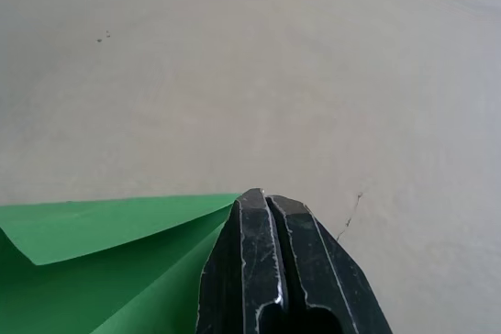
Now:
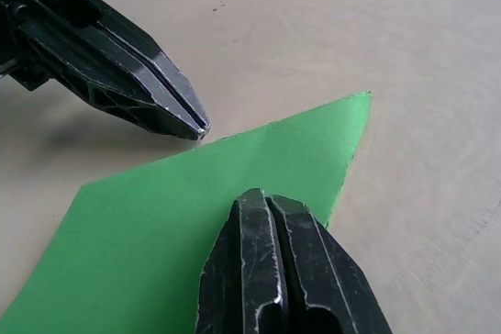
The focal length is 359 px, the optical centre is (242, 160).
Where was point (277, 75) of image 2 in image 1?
[148, 123]
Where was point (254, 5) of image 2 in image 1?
[139, 40]
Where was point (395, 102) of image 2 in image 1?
[249, 162]
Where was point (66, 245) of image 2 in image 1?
out of view
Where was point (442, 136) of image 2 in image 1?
hidden
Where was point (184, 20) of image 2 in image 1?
[66, 48]
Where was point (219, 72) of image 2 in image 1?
[92, 114]
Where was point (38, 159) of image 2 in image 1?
out of view
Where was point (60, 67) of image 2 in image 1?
out of view
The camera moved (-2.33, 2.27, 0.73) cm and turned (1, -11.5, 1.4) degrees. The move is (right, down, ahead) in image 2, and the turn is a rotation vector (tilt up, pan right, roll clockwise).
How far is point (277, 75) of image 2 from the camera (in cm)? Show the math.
In image 1: (148, 123)
Lens distortion: small
Corrected for the turn = (148, 123) rotated by (-1, 11.5, -1.4) degrees = (221, 132)
Parallax in y = 132 - 75 = 57 px
Pixels from centre = 132 - 160 = -28 px
Depth = (focal length * move down - pixels from centre * move ahead) / parallax = (359 * 2.27 - (-28) * 0.73) / 57 = (814.93 - (-20.44)) / 57 = 835.37 / 57 = 14.7 cm
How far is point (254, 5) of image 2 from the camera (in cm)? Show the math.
In image 1: (139, 40)
Lens distortion: small
Corrected for the turn = (139, 40) rotated by (-1, 11.5, -1.4) degrees = (211, 53)
Parallax in y = 53 - 5 = 48 px
Pixels from centre = 53 - 160 = -107 px
Depth = (focal length * move down - pixels from centre * move ahead) / parallax = (359 * 2.27 - (-107) * 0.73) / 48 = (814.93 - (-78.11)) / 48 = 893.04 / 48 = 18.6 cm
